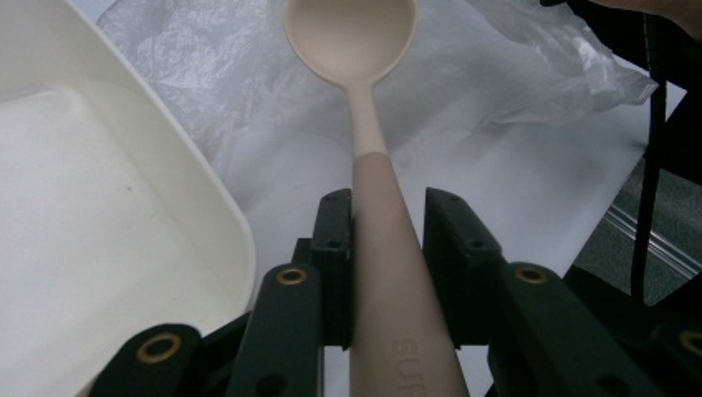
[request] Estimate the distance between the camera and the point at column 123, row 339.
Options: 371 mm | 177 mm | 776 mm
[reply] 177 mm
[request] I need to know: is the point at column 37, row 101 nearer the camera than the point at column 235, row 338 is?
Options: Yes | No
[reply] No
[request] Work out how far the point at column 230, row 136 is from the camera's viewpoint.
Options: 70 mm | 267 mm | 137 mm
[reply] 267 mm
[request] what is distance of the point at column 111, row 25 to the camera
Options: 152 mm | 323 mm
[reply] 323 mm
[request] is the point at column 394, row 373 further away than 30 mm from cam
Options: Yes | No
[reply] Yes
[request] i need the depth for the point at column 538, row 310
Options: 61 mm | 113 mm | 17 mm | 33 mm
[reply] 61 mm
